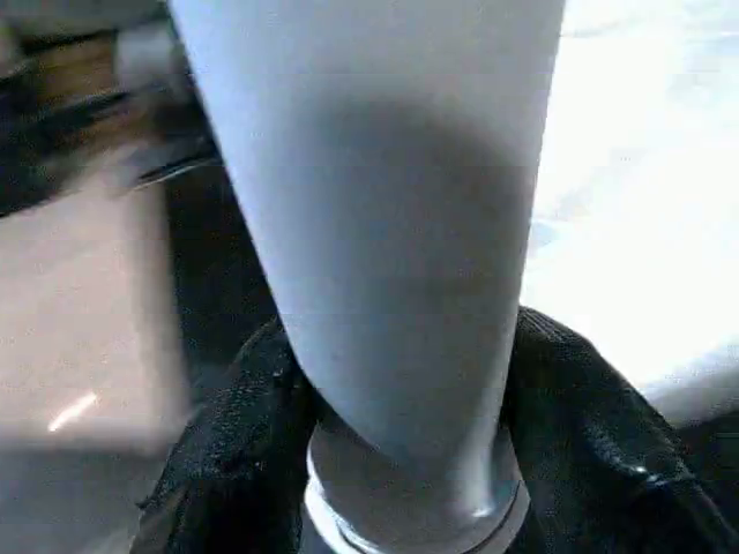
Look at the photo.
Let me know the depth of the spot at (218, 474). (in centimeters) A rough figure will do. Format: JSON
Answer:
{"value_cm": 6}
